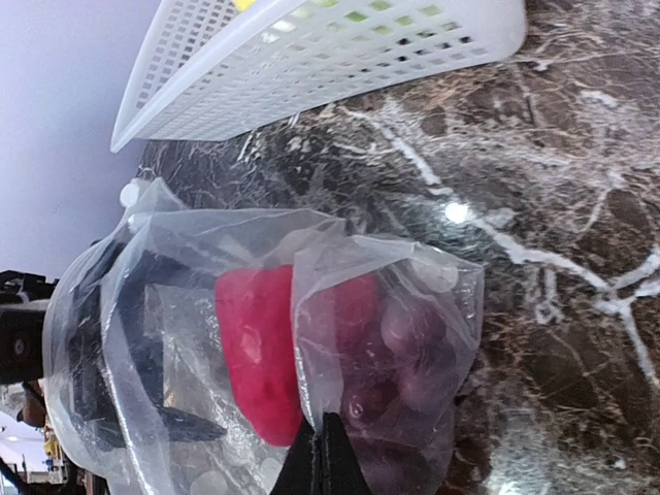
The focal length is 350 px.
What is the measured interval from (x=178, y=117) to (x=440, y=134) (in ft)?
0.53

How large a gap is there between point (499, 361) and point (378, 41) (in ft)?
0.44

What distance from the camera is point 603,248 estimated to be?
0.324ft

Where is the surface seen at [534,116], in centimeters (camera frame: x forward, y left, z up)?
(12.3, -9.0, 5.6)

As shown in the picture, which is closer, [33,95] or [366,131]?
[366,131]

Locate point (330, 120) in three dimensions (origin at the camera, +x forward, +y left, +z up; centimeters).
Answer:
(21.8, -0.6, 8.3)

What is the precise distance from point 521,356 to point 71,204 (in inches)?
29.81

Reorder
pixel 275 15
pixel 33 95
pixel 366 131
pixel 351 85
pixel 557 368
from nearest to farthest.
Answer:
pixel 275 15 → pixel 557 368 → pixel 351 85 → pixel 366 131 → pixel 33 95

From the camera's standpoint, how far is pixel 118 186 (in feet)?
2.07

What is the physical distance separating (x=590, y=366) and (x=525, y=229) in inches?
2.31

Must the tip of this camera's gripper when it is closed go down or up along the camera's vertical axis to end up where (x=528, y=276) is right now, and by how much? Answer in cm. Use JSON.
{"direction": "up", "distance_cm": 4.1}

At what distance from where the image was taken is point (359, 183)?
19.1 centimetres

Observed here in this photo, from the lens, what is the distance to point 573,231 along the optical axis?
0.11 metres

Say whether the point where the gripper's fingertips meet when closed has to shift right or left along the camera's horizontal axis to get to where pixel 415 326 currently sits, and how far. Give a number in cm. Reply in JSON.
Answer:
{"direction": "right", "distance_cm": 3.8}

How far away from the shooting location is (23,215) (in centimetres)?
53.0

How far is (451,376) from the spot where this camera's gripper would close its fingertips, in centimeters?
6.7

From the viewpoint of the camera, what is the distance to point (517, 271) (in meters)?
0.12

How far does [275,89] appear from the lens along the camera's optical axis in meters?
0.17

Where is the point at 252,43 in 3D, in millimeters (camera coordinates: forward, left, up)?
(110, 24, 72)

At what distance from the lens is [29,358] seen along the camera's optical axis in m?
0.13

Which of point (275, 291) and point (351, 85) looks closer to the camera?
point (275, 291)

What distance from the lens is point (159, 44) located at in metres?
0.28

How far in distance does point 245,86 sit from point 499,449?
19.9 cm

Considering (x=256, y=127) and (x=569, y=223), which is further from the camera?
(x=256, y=127)

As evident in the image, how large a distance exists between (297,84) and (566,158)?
0.430 ft

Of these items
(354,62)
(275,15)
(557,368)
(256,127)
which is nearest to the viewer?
(275,15)

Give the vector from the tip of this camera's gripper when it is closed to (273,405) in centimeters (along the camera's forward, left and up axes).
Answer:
(3.1, 1.8, -0.8)
